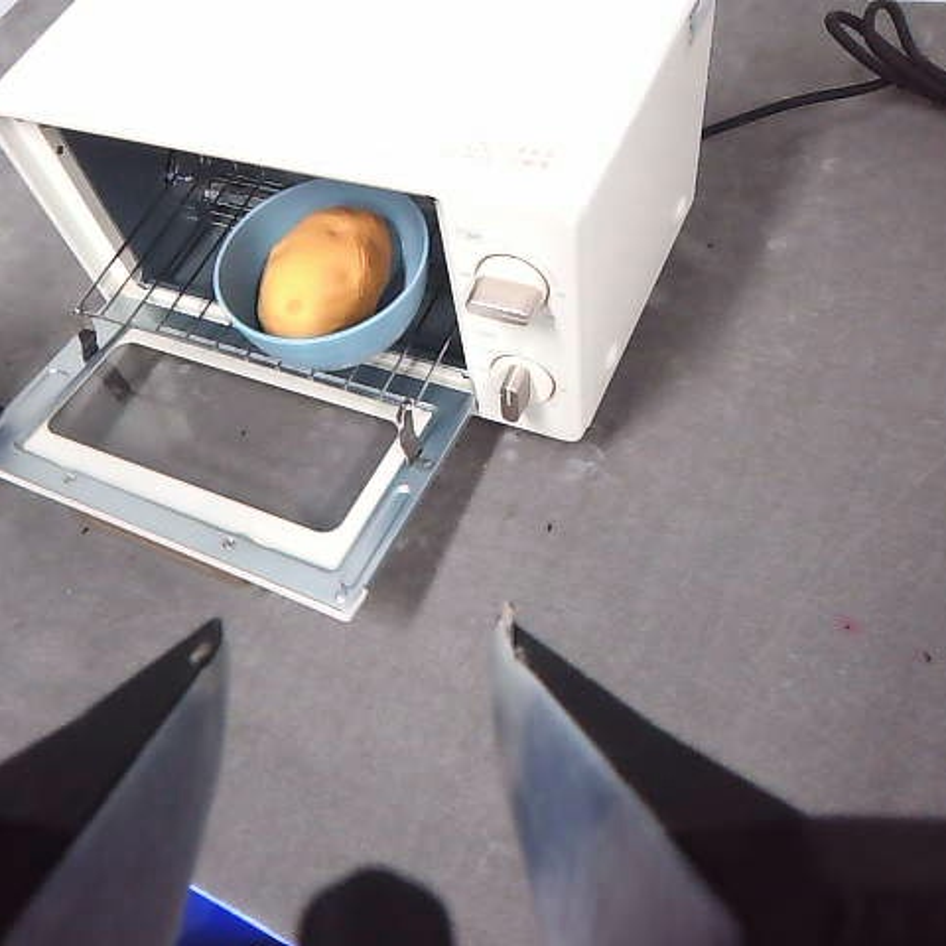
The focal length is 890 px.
Need the left-right offset of the potato at pixel column 326, row 276 wrt the fingertips. Answer in inches. 0.7 in to the left
Need the left-right offset of the blue bowl at pixel column 247, row 247 wrt the fingertips. Answer in inches. 2.5 in to the left
Could you estimate how far the blue bowl at pixel column 247, row 247 is from the camera in inches? around 19.8 in
If we only count the gripper's forward direction, how far is the potato at pixel column 326, row 276 from the fingertips in inches? around 14.1 in
